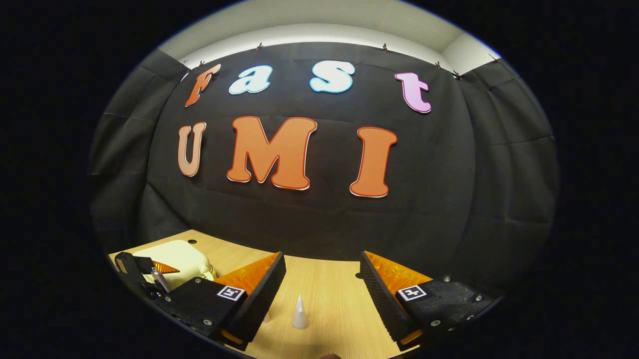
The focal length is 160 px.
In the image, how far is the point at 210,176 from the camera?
569 mm

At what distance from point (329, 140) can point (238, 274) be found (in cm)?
51.7

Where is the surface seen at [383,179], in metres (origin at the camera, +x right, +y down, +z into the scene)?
(0.225, -0.017, 0.553)

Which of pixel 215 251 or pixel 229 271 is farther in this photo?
pixel 215 251

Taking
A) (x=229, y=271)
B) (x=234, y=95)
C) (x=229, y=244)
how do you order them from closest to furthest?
(x=229, y=271) < (x=234, y=95) < (x=229, y=244)

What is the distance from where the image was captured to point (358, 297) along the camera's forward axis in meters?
0.394

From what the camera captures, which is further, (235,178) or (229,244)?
(229,244)

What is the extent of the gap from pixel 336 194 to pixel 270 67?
704mm

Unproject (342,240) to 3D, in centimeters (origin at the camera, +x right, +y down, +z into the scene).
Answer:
(8.4, 26.1, 61.2)

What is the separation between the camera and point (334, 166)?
1.801ft

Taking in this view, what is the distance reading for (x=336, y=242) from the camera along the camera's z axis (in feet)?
2.023

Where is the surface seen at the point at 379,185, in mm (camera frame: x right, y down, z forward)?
(210, 5, 557)

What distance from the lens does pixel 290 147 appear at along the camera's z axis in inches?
21.11

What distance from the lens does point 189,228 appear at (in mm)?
633

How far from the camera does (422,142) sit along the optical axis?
0.525 metres

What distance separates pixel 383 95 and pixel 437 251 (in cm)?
85.8

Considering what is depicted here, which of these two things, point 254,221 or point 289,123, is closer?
point 289,123

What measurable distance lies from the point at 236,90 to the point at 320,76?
376 millimetres

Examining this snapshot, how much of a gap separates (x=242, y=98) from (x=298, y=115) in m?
0.281

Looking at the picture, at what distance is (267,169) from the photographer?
0.551 metres

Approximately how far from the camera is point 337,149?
1.767 feet

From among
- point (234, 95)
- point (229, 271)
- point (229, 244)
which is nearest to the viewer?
point (229, 271)

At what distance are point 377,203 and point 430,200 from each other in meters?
0.245
